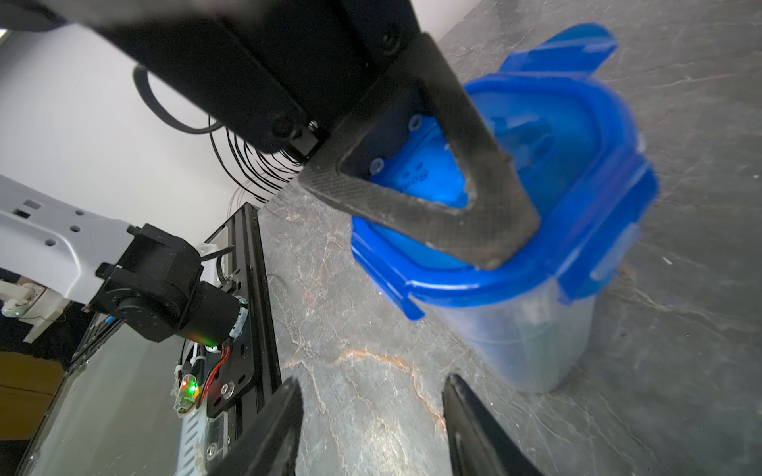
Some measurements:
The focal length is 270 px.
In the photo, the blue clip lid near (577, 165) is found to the right of the gripper.
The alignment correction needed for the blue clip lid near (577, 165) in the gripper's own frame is 5.2 centimetres to the right and 7.3 centimetres up.
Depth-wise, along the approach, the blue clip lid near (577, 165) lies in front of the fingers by 0.7 centimetres.
